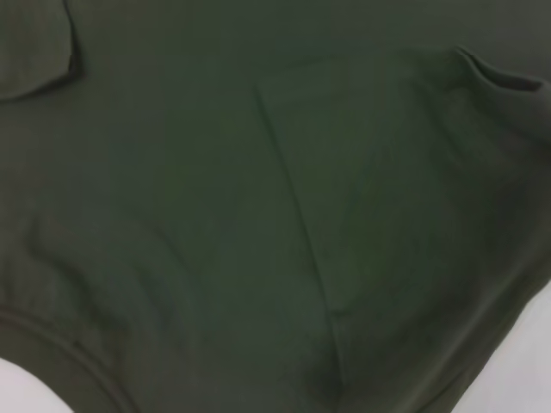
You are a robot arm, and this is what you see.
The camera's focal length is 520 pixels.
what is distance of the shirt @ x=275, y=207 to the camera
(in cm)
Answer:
30.2 centimeters
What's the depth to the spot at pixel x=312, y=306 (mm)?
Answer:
292 millimeters
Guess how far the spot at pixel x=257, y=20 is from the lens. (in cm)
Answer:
32.4 centimeters
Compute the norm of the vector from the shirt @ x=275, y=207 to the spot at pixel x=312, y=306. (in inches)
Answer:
2.4 inches
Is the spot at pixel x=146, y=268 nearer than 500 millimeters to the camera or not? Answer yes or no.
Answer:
yes
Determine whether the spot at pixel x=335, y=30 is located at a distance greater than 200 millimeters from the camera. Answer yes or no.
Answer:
yes
